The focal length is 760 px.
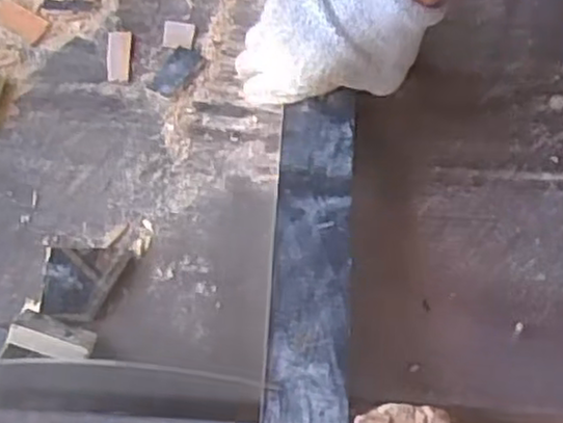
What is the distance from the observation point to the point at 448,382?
1.548 ft

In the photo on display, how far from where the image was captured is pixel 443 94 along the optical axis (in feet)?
1.862

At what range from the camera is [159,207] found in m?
0.524

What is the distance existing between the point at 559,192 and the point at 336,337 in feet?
0.708

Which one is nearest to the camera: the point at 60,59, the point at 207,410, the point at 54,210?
the point at 207,410

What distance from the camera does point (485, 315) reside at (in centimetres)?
49.5

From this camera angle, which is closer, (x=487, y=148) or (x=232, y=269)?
(x=232, y=269)

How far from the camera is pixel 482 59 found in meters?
0.587

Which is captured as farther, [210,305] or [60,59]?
[60,59]

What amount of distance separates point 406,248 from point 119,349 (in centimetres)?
19.9

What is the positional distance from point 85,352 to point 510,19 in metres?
0.410

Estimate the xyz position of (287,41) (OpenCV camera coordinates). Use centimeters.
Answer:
(0.4, -10.5, 47.4)

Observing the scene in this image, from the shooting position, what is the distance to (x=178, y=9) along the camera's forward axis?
2.010ft

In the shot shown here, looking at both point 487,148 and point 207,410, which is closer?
point 207,410

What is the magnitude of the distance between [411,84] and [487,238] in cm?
12.7

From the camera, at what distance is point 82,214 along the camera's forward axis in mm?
520

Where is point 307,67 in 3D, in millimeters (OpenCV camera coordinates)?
(16, -89, 472)

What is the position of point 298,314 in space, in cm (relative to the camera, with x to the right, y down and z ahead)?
(1.0, 5.9, 43.5)

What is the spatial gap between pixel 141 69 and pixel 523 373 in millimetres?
350

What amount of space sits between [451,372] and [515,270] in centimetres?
8.7

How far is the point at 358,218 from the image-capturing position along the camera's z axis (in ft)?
1.707

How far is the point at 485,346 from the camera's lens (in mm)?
484

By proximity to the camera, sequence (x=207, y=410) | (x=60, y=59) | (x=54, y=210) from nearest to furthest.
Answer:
(x=207, y=410) → (x=54, y=210) → (x=60, y=59)
